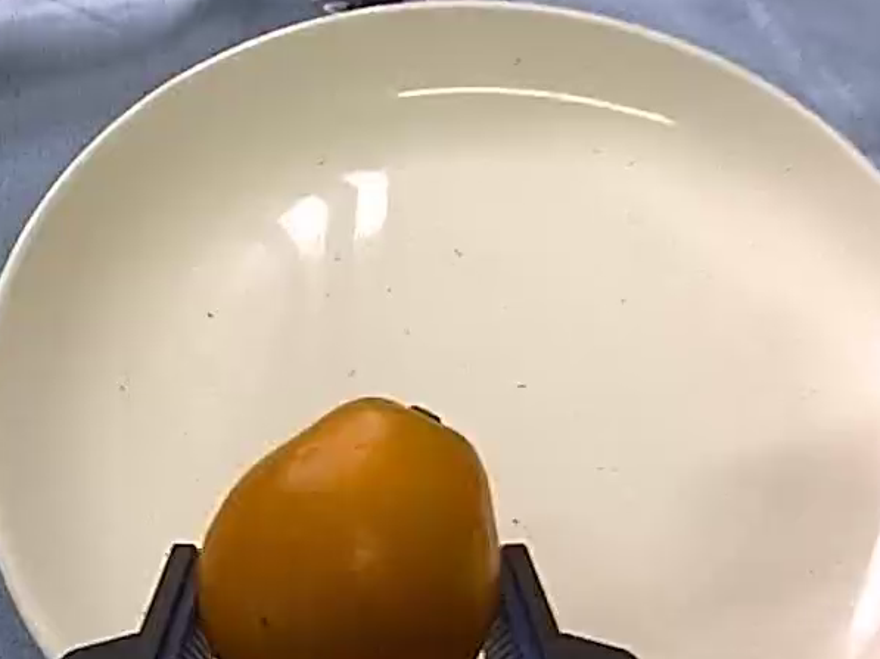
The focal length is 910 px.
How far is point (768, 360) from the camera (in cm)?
23.0
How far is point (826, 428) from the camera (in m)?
0.216
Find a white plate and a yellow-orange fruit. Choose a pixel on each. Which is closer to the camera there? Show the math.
White plate: at (507, 207), depth: about 26.5 cm
Yellow-orange fruit: at (353, 560), depth: about 9.8 cm
Comparison: 9.8 < 26.5
Closer: yellow-orange fruit
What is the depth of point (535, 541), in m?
0.205
